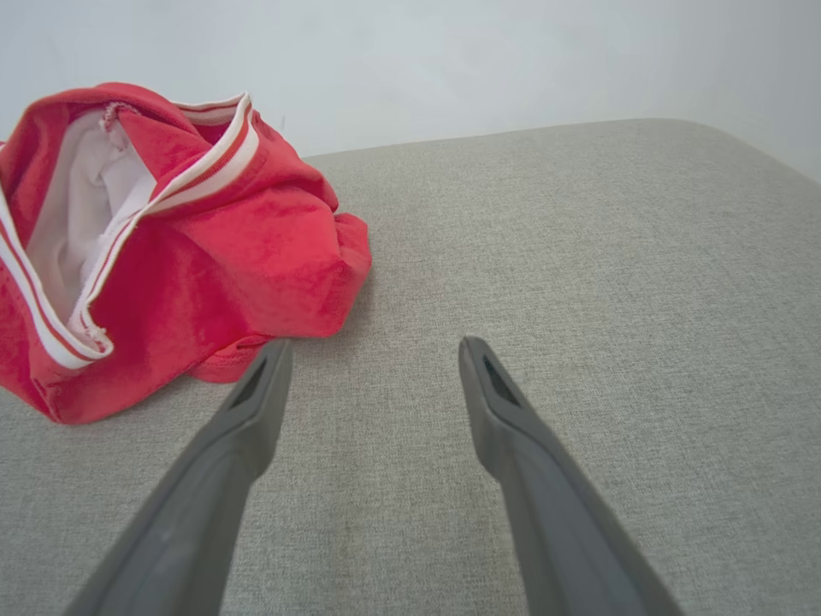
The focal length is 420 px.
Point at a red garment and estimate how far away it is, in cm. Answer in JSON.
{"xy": [147, 246], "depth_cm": 18.3}
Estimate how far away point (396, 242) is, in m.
0.279
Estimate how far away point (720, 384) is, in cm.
18.6
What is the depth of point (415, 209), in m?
0.309
